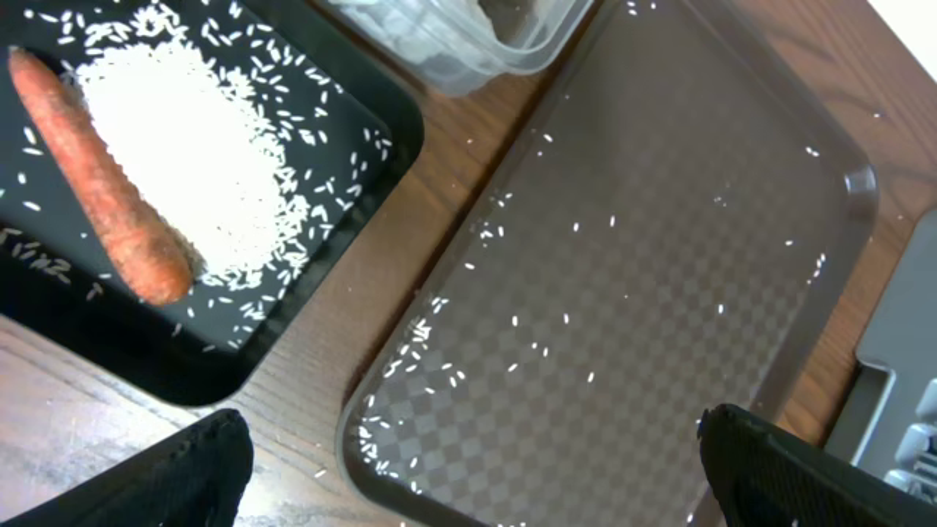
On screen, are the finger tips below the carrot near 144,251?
yes

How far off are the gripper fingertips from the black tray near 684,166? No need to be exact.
about 12 in

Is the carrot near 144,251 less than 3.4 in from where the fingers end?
no

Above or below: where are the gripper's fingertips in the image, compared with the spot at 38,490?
above

